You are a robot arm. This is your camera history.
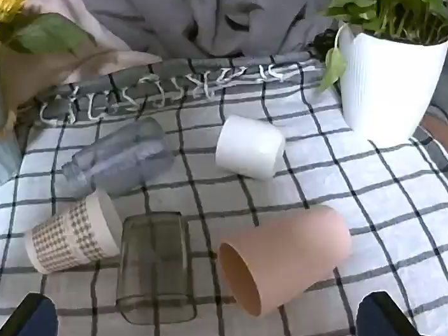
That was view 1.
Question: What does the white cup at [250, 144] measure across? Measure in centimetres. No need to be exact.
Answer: It measures about 7 centimetres.

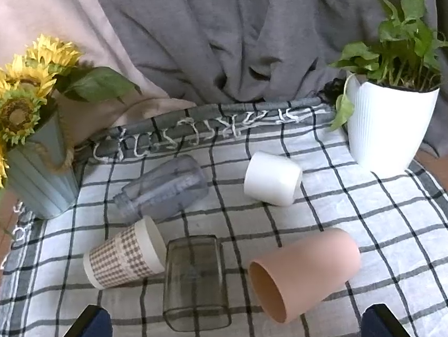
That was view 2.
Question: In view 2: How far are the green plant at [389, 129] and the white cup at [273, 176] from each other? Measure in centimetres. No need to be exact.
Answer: approx 18 centimetres

